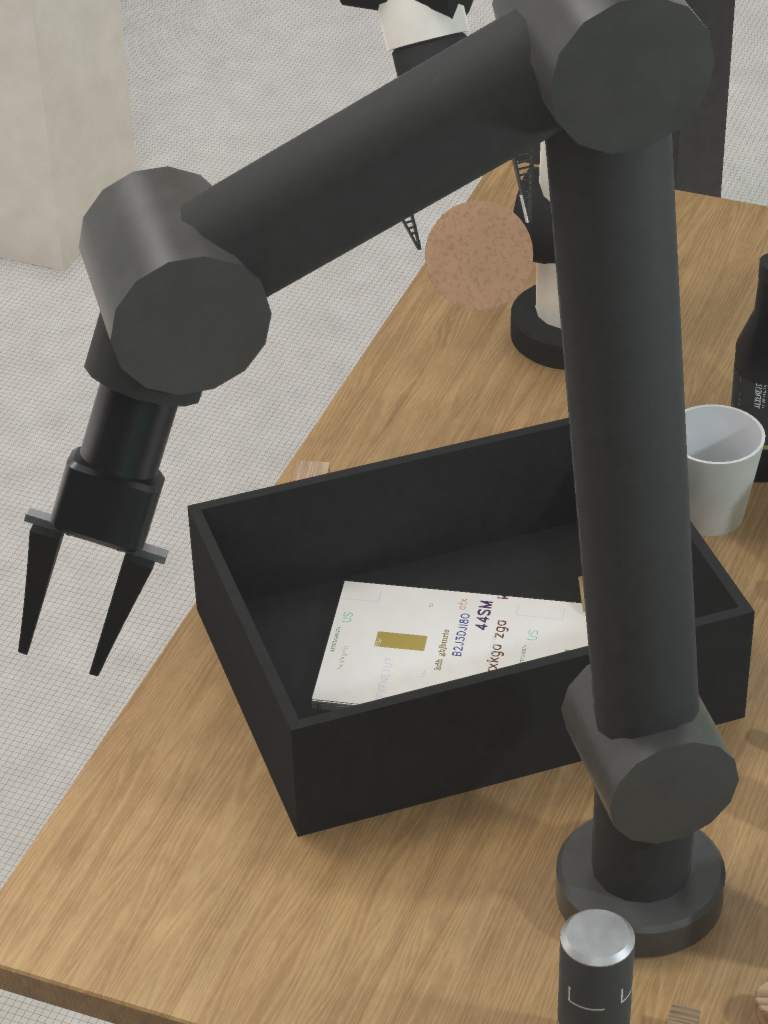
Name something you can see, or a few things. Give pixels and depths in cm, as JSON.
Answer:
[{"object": "cup", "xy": [721, 465], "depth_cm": 224.8}]

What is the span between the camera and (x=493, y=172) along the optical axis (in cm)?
282.5

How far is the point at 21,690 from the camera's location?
3453 mm

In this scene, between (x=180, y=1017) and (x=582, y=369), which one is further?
(x=180, y=1017)

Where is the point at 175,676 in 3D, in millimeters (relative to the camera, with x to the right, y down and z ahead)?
(-182, 144, 2184)

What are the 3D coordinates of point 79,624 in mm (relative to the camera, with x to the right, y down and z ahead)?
(-434, 160, 3557)

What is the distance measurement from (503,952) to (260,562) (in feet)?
1.534

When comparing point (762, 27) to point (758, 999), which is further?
point (762, 27)

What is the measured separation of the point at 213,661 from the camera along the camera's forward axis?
2198 mm

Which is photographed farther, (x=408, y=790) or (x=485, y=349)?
(x=485, y=349)

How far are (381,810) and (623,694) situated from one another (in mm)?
333

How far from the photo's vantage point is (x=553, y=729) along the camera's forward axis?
2057 millimetres

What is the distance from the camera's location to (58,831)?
204.2 cm

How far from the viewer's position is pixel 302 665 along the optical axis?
2.187 m

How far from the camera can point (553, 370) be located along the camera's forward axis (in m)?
2.526

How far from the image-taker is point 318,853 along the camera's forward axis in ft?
6.617

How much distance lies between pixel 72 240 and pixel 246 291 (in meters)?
2.798

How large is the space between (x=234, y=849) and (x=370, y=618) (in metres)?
0.286
